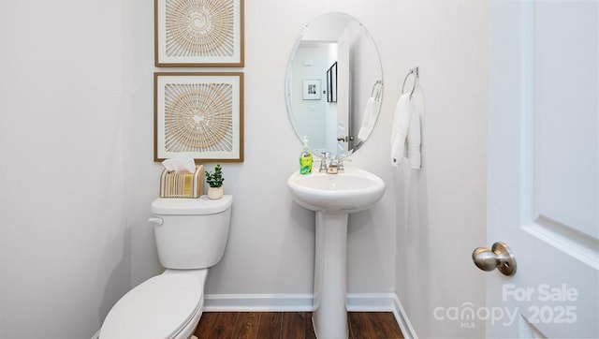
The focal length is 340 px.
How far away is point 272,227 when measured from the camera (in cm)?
207

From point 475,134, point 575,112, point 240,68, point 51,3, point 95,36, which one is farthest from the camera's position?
point 240,68

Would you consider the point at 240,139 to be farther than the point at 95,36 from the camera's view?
Yes

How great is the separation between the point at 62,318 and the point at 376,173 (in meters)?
1.69

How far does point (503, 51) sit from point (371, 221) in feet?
5.06

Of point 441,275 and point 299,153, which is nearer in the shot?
point 441,275

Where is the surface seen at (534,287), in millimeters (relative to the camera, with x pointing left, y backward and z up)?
(-395, -575, -199)

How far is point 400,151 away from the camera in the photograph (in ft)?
5.36

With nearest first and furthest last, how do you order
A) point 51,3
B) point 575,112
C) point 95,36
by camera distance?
point 575,112 < point 51,3 < point 95,36

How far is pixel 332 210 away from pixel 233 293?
3.17 ft

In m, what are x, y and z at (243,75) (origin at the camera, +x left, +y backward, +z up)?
(0.32, -1.99, 0.55)

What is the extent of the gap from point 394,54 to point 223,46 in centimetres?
100

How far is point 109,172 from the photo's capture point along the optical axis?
180 centimetres

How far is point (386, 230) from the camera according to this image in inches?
82.5

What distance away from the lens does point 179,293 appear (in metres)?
1.38

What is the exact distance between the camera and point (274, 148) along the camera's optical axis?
204 centimetres

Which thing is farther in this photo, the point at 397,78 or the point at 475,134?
the point at 397,78

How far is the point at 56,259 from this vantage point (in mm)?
1386

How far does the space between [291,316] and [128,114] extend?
151cm

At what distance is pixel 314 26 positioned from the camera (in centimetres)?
199

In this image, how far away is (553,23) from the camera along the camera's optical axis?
537mm

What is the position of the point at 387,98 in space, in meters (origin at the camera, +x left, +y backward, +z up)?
(-0.53, -2.04, 0.42)

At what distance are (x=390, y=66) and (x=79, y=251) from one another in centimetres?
188
